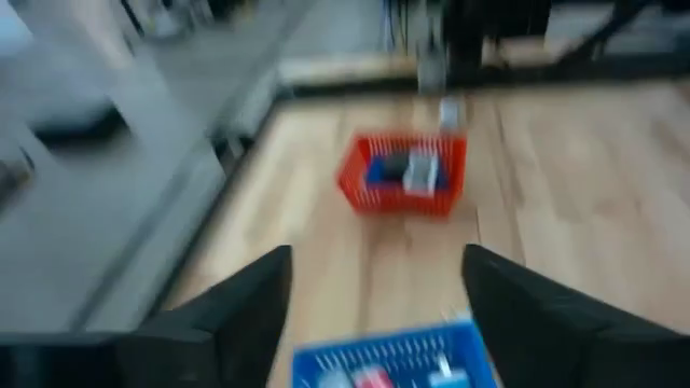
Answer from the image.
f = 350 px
> Is pixel (147, 197) more than 110 centimeters from where the picture was taken?
A) No
B) Yes
B
> If I'm looking through this camera, how far away is pixel (613, 32)?
A) 235.1 centimeters
B) 112.9 centimeters
C) 54.2 centimeters
C
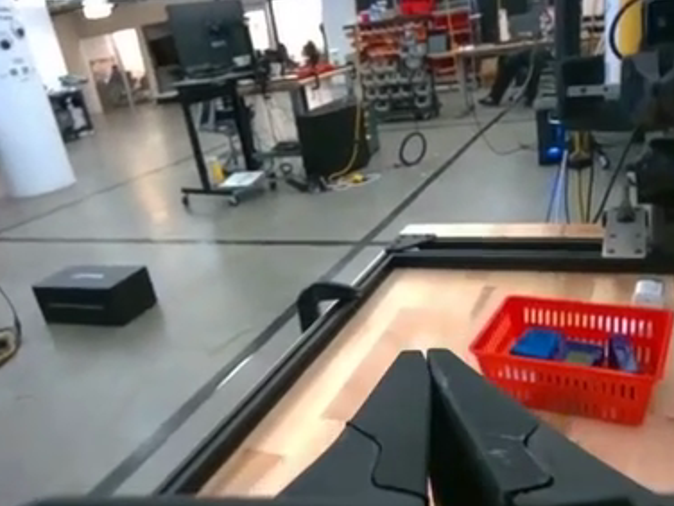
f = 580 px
> Is pixel (499, 20) more than 720 centimeters from where the picture was taken?
A) Yes
B) No
B
> If I'm looking through this camera, how far away is pixel (309, 300)?
A) 34.4 centimeters
B) 16.2 centimeters
C) 72.9 centimeters
D) 154.5 centimeters
C
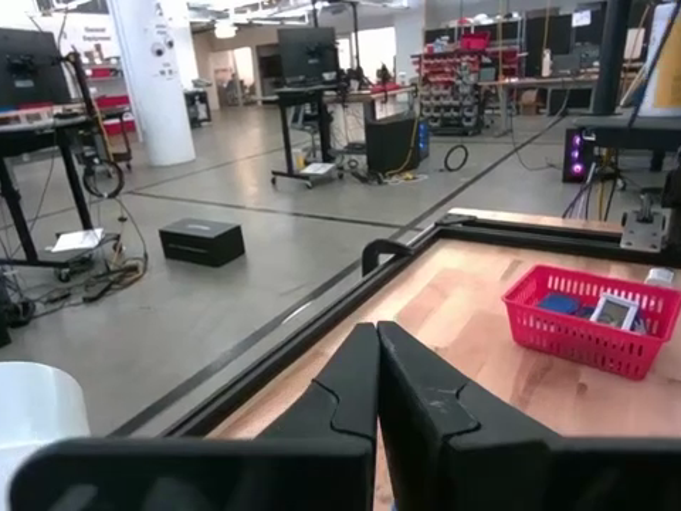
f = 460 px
> Is pixel (261, 342) more than 400 centimeters from where the picture was taken?
A) No
B) Yes
A
> If I'm looking through this camera, how far away is pixel (264, 70)?
A) 321.7 centimeters
B) 567.8 centimeters
C) 182.2 centimeters
D) 103.2 centimeters
B
